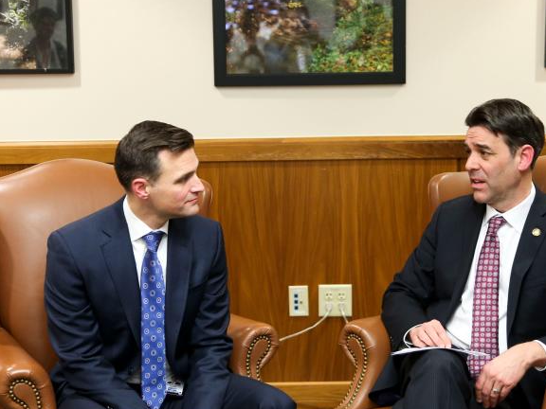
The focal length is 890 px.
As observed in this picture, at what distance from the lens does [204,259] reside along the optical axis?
2.60 meters

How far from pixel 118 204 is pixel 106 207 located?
0.04 meters

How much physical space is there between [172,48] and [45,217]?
1.02 metres

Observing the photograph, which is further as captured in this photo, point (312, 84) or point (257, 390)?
point (312, 84)

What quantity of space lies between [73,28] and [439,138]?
1507 millimetres

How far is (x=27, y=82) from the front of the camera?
356 cm

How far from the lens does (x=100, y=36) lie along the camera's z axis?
11.6 ft

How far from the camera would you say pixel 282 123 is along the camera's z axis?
3.57 metres

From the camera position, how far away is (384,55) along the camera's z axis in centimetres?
350

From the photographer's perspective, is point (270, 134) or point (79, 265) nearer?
point (79, 265)

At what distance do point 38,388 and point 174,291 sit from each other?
0.45 m

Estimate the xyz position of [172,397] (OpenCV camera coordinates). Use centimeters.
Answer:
(-28, 55, 255)

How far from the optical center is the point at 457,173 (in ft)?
9.87

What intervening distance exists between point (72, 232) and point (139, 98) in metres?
1.15

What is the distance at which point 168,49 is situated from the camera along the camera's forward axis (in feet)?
11.6

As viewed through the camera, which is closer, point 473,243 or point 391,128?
point 473,243

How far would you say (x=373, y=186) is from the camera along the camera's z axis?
352 cm

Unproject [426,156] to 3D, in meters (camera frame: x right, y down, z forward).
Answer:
(0.60, -0.19, 3.48)

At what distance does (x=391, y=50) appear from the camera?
349 cm

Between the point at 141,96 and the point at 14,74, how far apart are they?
50cm

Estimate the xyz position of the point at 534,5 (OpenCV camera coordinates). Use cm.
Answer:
(103, -79, 347)
